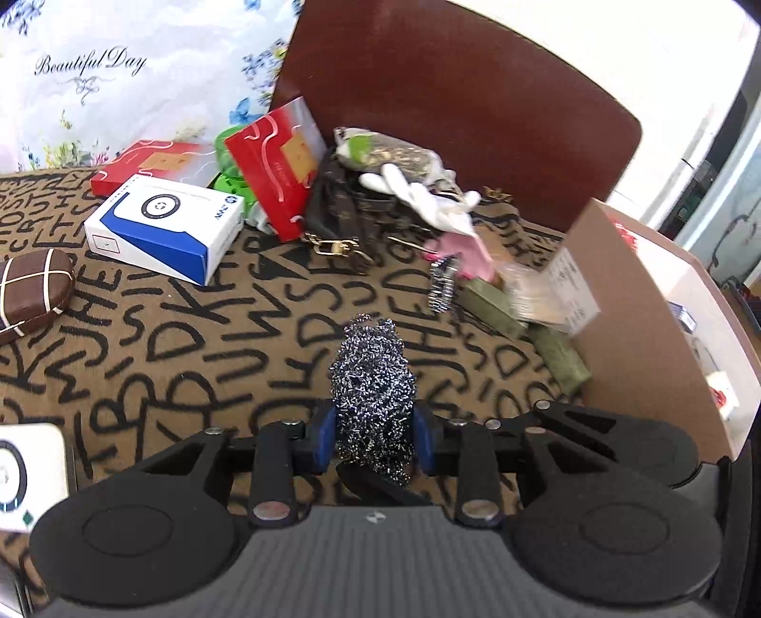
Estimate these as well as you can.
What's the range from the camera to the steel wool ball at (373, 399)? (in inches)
Approx. 5.2 inches.
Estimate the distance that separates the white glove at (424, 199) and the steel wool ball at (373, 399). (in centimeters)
Approx. 23.6 centimeters.
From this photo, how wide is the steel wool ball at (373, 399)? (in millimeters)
Approx. 32 millimeters.
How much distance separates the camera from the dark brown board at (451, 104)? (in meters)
Approx. 0.336 meters.
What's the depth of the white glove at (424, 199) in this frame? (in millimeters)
Approx. 314 millimeters.
